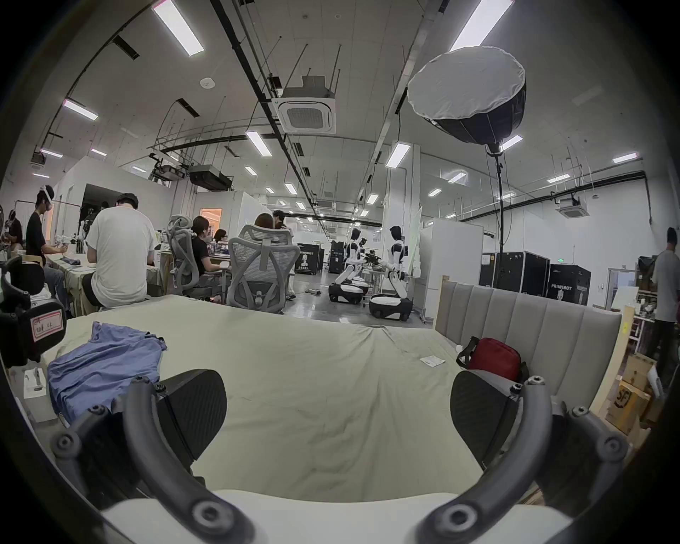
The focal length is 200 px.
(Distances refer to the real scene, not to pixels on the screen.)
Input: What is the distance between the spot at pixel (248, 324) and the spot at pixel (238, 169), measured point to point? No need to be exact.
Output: Just about 797cm.
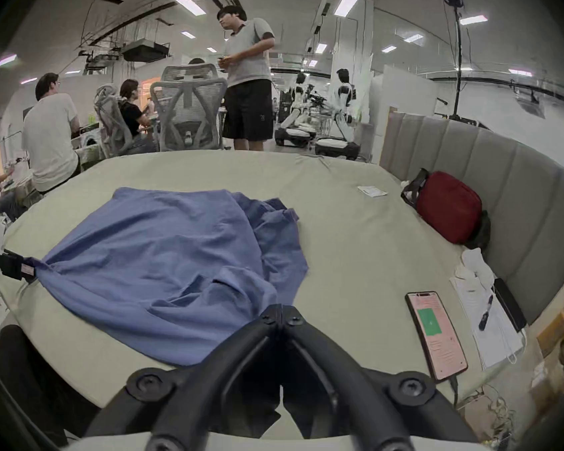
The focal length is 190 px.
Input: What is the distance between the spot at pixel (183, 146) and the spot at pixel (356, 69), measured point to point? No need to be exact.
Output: Just about 566cm.
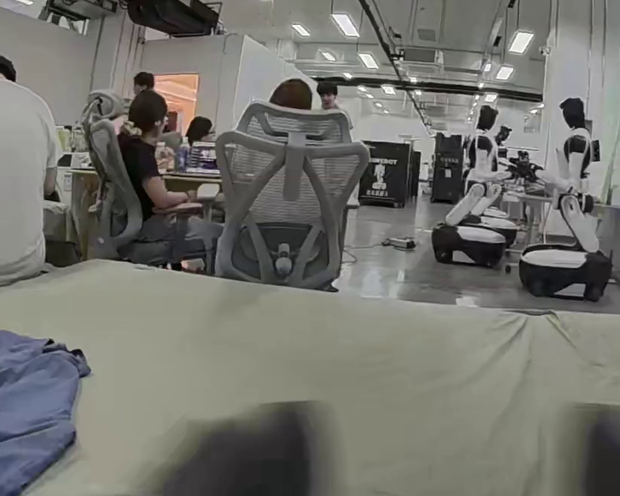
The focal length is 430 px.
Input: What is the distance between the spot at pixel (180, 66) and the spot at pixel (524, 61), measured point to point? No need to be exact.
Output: Just about 618cm.
